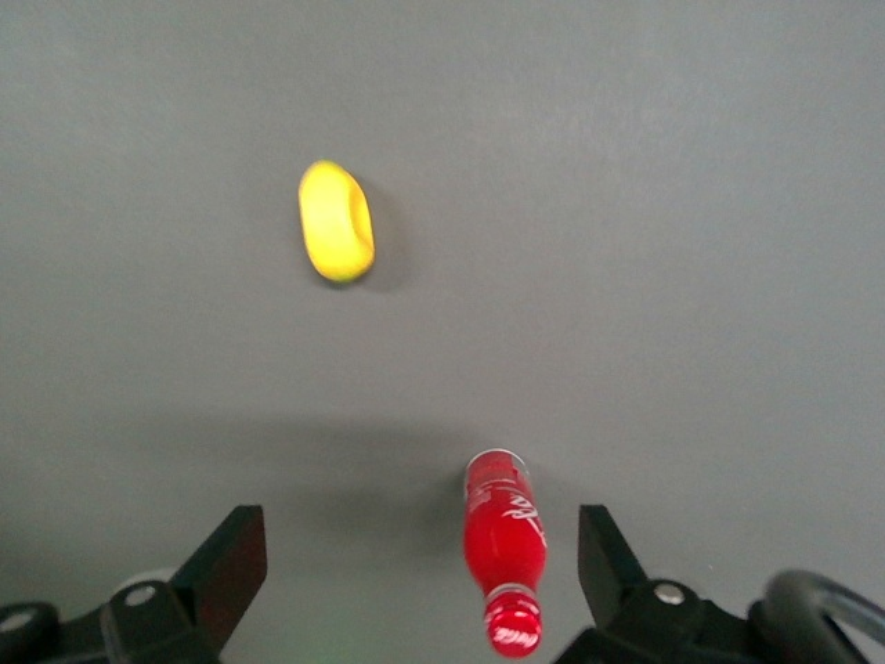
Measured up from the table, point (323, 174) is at 4.3 centimeters.
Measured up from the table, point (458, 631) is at 0.0 centimeters.
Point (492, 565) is 15.0 centimeters above the table.
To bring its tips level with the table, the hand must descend 26.7 centimeters.
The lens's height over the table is 41.3 centimeters.
